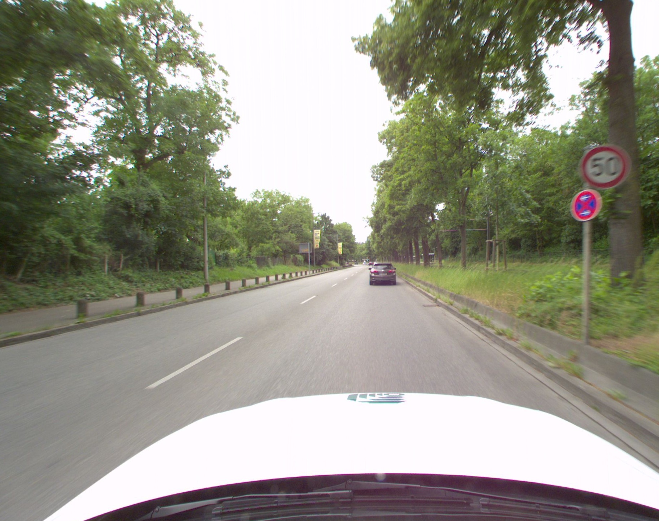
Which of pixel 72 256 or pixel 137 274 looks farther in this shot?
pixel 137 274

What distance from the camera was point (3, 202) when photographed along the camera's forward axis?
12756 mm

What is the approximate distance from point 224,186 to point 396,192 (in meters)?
13.7

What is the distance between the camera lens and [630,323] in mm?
4679

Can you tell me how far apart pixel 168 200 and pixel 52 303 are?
11240 mm

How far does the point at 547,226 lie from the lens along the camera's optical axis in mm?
34394

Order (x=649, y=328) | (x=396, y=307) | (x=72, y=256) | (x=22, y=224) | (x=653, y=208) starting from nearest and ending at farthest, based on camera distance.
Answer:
(x=649, y=328), (x=396, y=307), (x=22, y=224), (x=72, y=256), (x=653, y=208)

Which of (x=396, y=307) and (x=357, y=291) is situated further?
(x=357, y=291)

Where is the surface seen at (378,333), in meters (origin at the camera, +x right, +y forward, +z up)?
(1.07, 7.32, -1.52)

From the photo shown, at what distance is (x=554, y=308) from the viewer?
18.8 feet

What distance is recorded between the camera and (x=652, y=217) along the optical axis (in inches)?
858

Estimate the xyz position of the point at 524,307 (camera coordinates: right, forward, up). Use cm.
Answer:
(392, 662, -93)

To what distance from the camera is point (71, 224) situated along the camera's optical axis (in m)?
18.5

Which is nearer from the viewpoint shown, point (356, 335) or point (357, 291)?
point (356, 335)

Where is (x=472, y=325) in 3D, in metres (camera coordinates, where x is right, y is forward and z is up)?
(3.35, 7.84, -1.50)

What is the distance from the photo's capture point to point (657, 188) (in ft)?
63.3

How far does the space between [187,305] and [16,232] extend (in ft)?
21.4

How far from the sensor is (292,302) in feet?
45.2

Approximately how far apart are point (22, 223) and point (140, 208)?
6765mm

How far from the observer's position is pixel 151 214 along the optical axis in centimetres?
2228

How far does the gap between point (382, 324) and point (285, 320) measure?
8.74 feet

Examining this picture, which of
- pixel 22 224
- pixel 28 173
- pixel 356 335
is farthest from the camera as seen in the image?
pixel 22 224

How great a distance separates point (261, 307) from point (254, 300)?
3.02 metres
